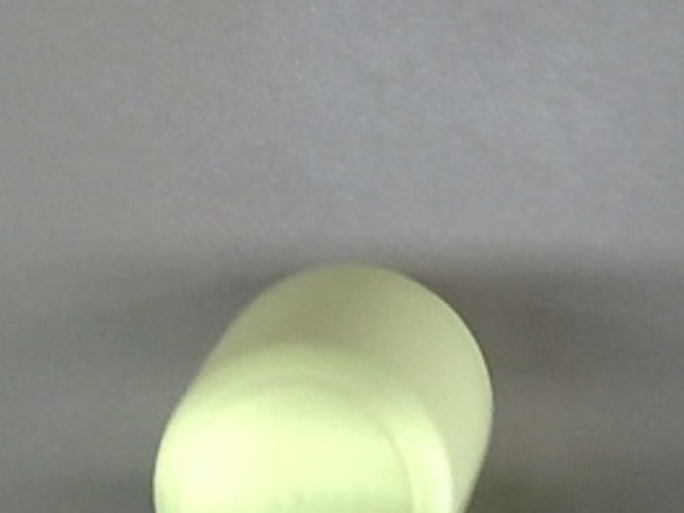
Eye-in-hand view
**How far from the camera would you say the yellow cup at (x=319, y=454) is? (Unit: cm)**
18.3 centimetres.

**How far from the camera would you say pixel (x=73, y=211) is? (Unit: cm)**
27.4 centimetres.

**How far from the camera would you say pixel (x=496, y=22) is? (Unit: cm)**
25.9 centimetres.

